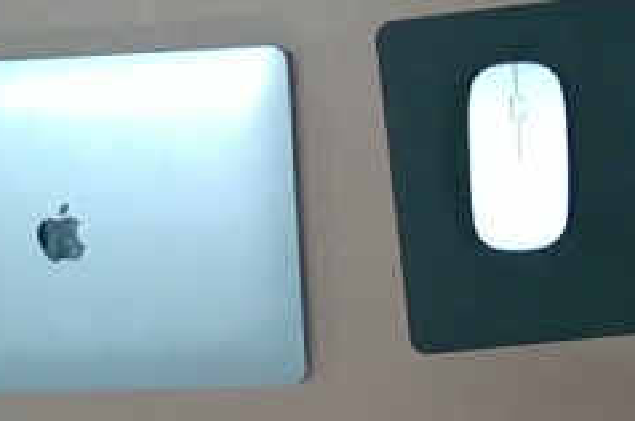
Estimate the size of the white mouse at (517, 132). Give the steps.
Actual size ≈ 11.2 cm
Endpoints: (514, 62), (523, 251)
Size in the image = √((523 − 514)² + (251 − 62)²) = 189 px
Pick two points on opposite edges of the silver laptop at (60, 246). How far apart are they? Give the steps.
Actual size ≈ 20.9 cm
Endpoints: (50, 61), (68, 388)
Size in the image = √((68 − 50)² + (388 − 61)²) = 327 px
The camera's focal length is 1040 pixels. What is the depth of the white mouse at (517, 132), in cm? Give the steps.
Depth = focal length × actual size ÷ size in the image = 1040 × 11.2 ÷ 189 = 61.6 cm
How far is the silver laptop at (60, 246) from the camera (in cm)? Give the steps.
Depth = focal length × actual size ÷ size in the image = 1040 × 20.9 ÷ 327 = 66.5 cm
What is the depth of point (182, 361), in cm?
66.5
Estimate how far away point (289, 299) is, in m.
0.653
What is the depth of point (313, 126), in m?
0.643
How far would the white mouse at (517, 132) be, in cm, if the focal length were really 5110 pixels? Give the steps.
Depth = focal length × actual size ÷ size in the image = 5110 × 11.2 ÷ 189 = 302.8 cm
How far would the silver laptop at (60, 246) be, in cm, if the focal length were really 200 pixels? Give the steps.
Depth = focal length × actual size ÷ size in the image = 200 × 20.9 ÷ 327 = 12.8 cm
